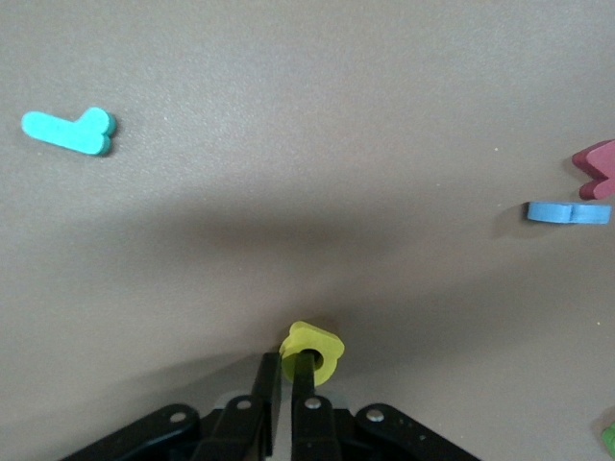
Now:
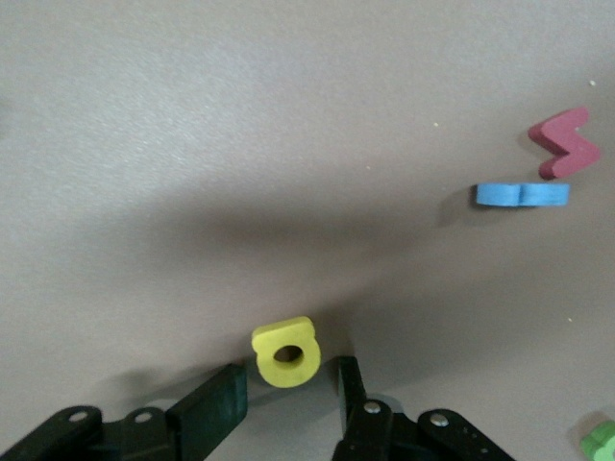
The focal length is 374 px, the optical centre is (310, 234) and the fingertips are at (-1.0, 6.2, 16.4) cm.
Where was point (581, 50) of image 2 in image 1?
out of view
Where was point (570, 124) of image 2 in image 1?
[611, 153]
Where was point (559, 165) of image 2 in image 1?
[599, 188]
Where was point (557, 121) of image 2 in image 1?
[601, 150]
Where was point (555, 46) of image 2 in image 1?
[600, 84]
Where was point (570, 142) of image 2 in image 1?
[610, 169]
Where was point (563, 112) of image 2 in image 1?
[606, 142]
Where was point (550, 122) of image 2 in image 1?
[594, 150]
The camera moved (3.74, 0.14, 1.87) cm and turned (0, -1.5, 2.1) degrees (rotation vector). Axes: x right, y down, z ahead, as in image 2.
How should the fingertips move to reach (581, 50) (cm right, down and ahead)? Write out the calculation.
Same point in image 1: out of view, so can't triangulate
Depth ≈ 15.3 cm
Right of the camera = (x - centre x) * depth / focal length = (581 - 310) * 15.3 / 374 = 11.1 cm
Down from the camera = (y - centre y) * depth / focal length = (50 - 234) * 15.3 / 374 = -7.5 cm
From the fingertips = (right, down, depth) - fingertips = (11.1, -7.5, 15.3) - (-1.0, 6.2, 16.4) = (12.1, -13.7, -1.1) cm
Is that point where the fingertips would close? no
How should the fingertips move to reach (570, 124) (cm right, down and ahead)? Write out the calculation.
Same point in image 1: (611, 153)
Lens distortion: small
Corrected for the turn = (611, 153) rotated by (0, 1.5, -2.1) degrees = (624, 140)
Parallax in x = 624 - 570 = 54 px
Pixels from centre = 624 - 310 = 314 px
Depth = (focal length * move right - pixels from centre * move ahead) / parallax = (374 * 3.74 - 314 * 1.87) / 54 = (1398.76 - 587.18) / 54 = 811.58 / 54 = 15.0 cm
Right of the camera = (x - centre x) * depth / focal length = (570 - 310) * 15.0 / 374 = 10.4 cm
Down from the camera = (y - centre y) * depth / focal length = (124 - 234) * 15.0 / 374 = -4.4 cm
From the fingertips = (right, down, depth) - fingertips = (10.4, -4.4, 15.0) - (-1.0, 6.2, 16.4) = (11.4, -10.6, -1.4) cm
Is that point where the fingertips would close? no
